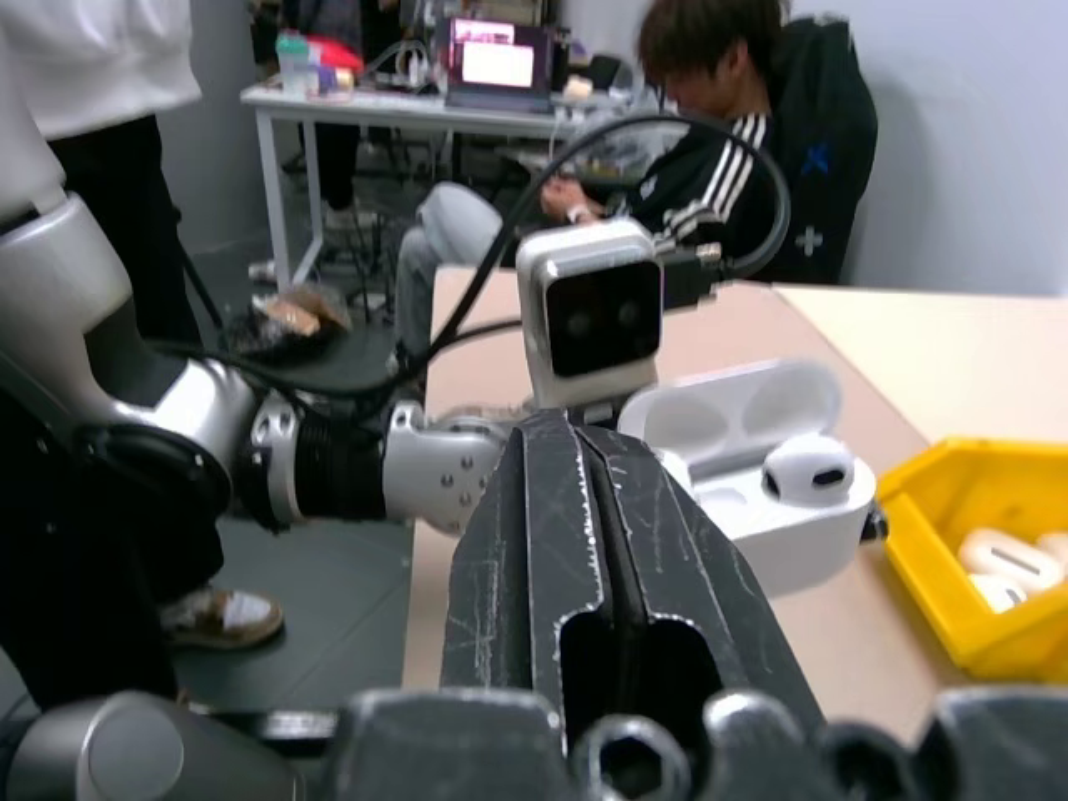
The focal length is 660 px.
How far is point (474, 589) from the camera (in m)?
0.06
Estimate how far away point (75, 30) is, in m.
0.62
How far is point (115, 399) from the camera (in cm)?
27.1
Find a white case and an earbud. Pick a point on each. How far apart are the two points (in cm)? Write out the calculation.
White case: pixel (728, 418), depth ≈ 15.6 cm
Earbud: pixel (810, 468), depth ≈ 14.5 cm
Offset in the image plane ≈ 1.9 cm
Depth offset = 15.6 − 14.5 = 1.1 cm
Total distance = √(offset in the image plane² + depth offset²) = √(1.9² + 1.1²) = 2.2 cm
